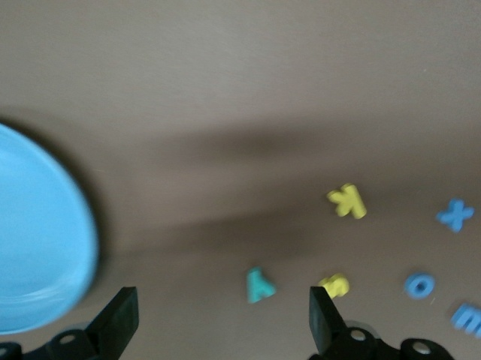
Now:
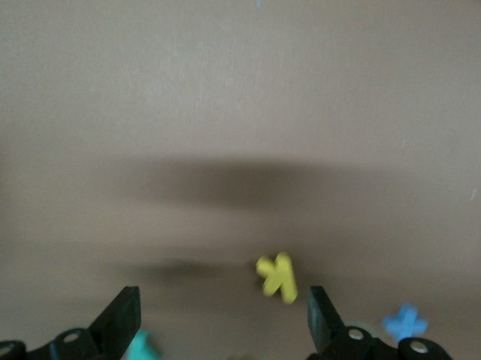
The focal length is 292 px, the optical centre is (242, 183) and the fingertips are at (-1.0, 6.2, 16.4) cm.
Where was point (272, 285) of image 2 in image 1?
[345, 209]
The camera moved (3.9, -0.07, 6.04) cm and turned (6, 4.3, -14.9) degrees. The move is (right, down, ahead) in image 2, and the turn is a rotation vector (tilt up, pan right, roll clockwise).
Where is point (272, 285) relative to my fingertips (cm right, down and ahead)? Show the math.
Match in image 1: (345, 209)
Lens distortion: small
With the camera's turn undone = (345, 209) rotated by (-6, -4.3, 14.9) degrees = (309, 262)
Disparity in x = 309 - 272 = 37 px
Pixels from centre = 309 - 242 = 67 px
Depth = (focal length * move right - pixels from centre * move ahead) / disparity = (292 * 3.9 - 67 * 6.04) / 37 = (1138.8 - 404.68) / 37 = 734.12 / 37 = 19.8 cm
Right of the camera = (x - centre x) * depth / focal length = (272 - 242) * 19.8 / 292 = 2.0 cm
Down from the camera = (y - centre y) * depth / focal length = (285 - 183) * 19.8 / 292 = 6.9 cm
From the fingertips = (right, down, depth) - fingertips = (2.0, 6.9, 19.8) - (-1.0, 6.2, 16.4) = (3.0, 0.7, 3.4) cm
Would the fingertips close on that exact spot? no
